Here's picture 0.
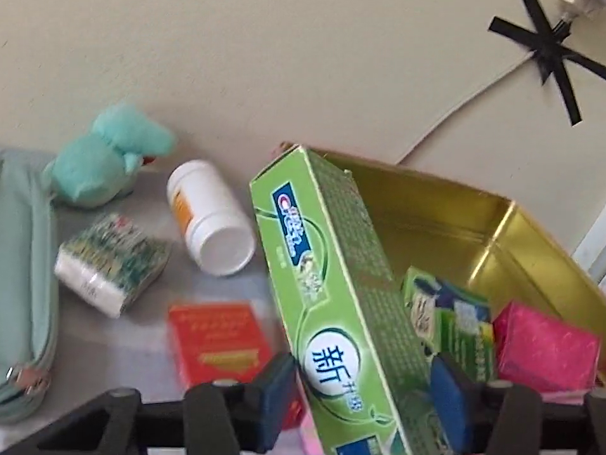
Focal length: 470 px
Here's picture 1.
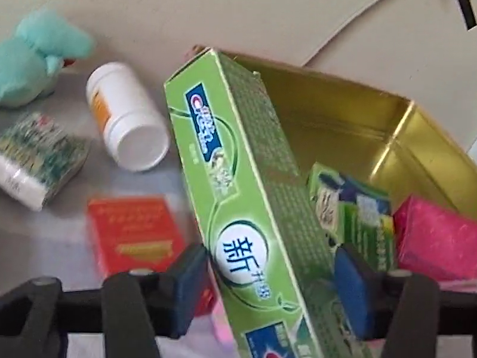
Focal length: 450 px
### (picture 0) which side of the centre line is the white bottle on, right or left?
Left.

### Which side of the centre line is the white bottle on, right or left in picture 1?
Left.

